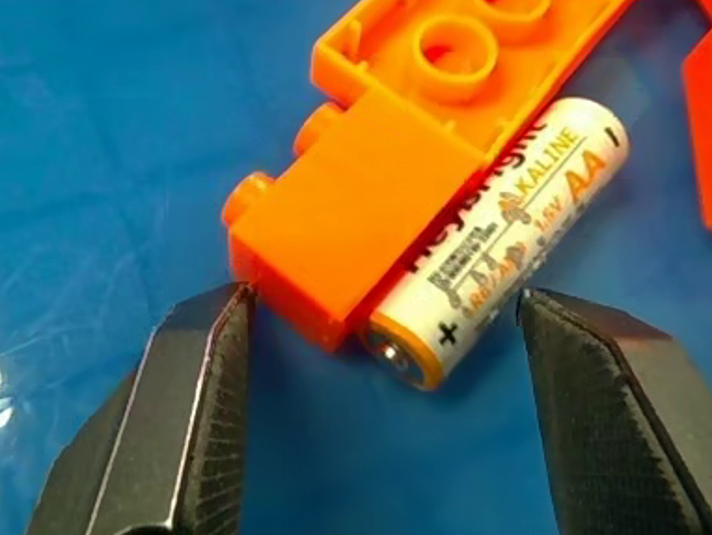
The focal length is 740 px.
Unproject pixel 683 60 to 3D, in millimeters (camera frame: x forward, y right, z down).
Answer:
(138, 58, -37)

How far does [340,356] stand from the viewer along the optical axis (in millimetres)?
107

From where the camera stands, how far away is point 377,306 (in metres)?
0.101

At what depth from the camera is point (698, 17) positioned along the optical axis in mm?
143

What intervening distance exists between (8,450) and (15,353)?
1.4cm

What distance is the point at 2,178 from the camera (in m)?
0.109

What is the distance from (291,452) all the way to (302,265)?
26 millimetres

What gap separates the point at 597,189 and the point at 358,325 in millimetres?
42

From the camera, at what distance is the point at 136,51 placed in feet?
0.400

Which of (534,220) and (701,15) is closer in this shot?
(534,220)

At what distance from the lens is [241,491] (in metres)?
0.089

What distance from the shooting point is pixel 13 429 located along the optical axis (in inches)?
3.74

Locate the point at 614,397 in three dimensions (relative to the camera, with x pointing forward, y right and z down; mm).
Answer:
(76, 25, 13)

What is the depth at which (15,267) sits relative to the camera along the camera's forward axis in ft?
0.341

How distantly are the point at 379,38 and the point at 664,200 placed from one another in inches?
2.12

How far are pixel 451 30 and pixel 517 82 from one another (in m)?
0.013

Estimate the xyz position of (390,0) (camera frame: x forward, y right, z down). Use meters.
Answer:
(0.117, 0.005, -0.042)

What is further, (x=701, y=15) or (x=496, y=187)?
(x=701, y=15)

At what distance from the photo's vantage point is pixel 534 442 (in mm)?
107
